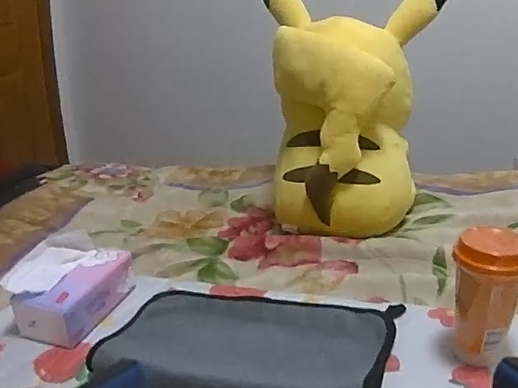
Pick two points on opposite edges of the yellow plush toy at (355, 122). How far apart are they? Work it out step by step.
Physical size ≈ 36.1 cm
Endpoints: (355, 19), (356, 237)
Size in pixels = √((356 − 355)² + (237 − 19)²) = 218 px
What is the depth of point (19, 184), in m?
1.019
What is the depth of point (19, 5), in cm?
163.2
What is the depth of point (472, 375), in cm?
51.8
